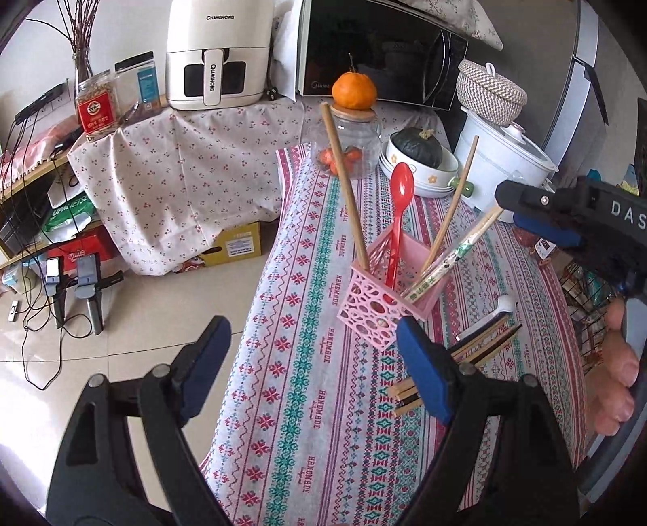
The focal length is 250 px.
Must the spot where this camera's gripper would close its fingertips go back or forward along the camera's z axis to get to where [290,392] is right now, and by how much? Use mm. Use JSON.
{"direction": "forward", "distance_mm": 84}

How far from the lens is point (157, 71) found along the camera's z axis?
0.345 m

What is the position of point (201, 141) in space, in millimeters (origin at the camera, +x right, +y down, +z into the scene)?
(-240, -243, 459)

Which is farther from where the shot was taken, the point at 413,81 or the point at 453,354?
the point at 413,81

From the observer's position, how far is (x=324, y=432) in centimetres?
19.1

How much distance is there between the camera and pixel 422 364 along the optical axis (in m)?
0.083

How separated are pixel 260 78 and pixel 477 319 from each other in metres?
0.606

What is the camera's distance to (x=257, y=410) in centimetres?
19.7

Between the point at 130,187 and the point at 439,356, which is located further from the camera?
the point at 130,187

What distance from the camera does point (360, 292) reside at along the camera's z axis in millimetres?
220

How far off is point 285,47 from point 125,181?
44.6 centimetres

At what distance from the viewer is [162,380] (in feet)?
0.212

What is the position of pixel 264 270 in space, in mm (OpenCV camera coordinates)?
(-63, 21, 324)

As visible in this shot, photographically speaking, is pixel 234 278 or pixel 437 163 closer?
pixel 437 163

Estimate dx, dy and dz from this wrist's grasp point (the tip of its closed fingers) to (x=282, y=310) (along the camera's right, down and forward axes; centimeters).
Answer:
(-3.3, 2.8, 14.3)

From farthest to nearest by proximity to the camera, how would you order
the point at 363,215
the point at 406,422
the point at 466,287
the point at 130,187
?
the point at 130,187 > the point at 363,215 > the point at 466,287 > the point at 406,422

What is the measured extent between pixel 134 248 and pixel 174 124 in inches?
13.03

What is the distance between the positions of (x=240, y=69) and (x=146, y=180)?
0.316 metres

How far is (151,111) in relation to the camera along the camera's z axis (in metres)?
0.385

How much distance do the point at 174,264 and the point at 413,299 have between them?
0.545 m

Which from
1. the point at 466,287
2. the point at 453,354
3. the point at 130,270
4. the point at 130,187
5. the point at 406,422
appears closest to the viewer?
the point at 406,422

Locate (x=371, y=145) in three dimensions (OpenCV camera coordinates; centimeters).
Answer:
(12.0, -22.2, 46.2)

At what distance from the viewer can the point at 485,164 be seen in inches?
14.43

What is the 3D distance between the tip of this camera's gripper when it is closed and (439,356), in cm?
7.0

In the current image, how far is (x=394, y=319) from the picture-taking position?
0.669 ft

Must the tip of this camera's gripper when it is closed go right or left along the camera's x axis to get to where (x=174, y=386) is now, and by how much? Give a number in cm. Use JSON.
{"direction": "left", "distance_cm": 4.6}

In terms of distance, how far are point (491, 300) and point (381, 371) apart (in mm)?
218
